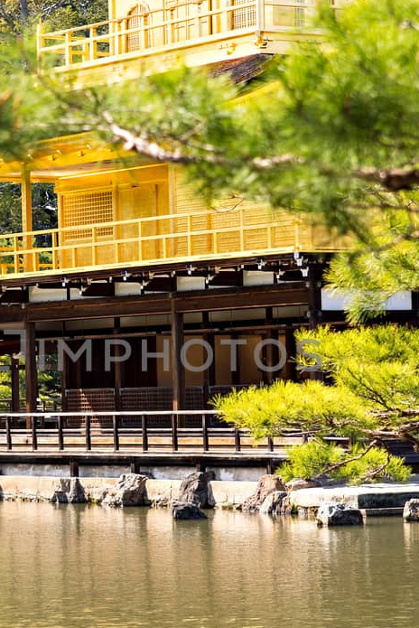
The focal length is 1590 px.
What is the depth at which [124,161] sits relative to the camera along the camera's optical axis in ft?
79.2

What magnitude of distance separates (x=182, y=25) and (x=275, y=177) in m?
24.8

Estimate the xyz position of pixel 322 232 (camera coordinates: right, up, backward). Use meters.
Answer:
(0.36, 0.26, -5.05)

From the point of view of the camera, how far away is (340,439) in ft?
59.9

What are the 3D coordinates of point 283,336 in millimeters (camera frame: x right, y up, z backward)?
(1218, -377, -26577)

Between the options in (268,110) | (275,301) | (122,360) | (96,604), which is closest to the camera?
(268,110)

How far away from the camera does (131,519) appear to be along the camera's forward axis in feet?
75.9

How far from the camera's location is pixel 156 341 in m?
30.1

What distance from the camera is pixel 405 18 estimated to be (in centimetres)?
448

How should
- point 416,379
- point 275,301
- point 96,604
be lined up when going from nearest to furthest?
point 416,379 → point 96,604 → point 275,301

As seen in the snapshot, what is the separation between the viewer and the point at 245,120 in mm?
4521

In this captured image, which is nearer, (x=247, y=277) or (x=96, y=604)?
(x=96, y=604)

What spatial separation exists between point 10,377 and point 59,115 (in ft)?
98.3

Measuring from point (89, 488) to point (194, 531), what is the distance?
5.87 meters

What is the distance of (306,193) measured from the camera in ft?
14.9

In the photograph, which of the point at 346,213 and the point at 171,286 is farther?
the point at 171,286

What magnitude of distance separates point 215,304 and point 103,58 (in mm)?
5056

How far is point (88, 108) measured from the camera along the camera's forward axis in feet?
15.1

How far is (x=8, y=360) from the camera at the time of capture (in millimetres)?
35370

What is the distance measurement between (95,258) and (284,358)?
148 inches

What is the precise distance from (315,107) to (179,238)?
22088 millimetres

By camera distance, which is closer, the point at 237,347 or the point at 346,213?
the point at 346,213

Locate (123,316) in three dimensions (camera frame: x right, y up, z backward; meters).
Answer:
(-1.58, -0.05, -29.07)
